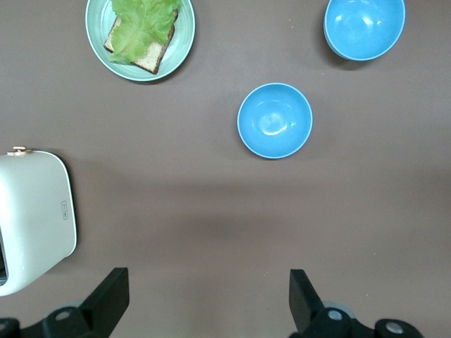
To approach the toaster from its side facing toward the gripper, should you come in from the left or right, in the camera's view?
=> right
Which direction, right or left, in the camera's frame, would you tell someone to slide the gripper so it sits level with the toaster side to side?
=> left
